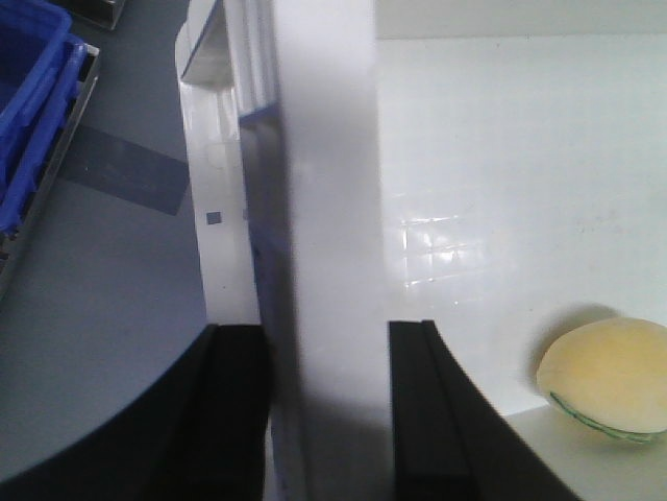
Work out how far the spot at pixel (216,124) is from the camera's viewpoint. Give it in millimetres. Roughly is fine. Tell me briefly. Depth: 233 millimeters.
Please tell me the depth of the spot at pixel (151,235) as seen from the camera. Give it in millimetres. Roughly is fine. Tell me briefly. Around 1093 millimeters.
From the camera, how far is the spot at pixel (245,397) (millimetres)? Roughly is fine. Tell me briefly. 86 millimeters or so.
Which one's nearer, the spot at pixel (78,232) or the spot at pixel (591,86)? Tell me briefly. Closer: the spot at pixel (591,86)
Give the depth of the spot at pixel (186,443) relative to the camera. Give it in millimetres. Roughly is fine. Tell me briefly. Looks like 74 millimeters.
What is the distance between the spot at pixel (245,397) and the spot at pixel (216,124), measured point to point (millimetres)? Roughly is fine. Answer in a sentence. It comes to 170 millimeters.
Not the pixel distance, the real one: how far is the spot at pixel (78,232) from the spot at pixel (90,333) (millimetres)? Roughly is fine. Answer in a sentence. I get 236 millimeters.
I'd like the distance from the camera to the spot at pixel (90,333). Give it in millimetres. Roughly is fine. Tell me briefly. Somewhere near 1042 millimeters.
